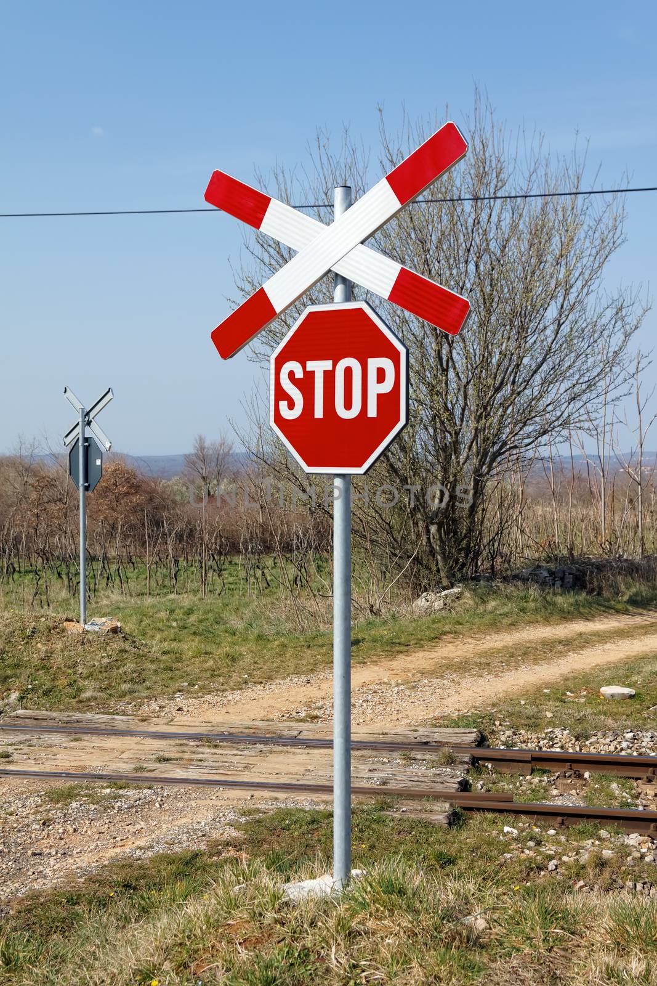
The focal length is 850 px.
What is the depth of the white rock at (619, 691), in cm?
901.6
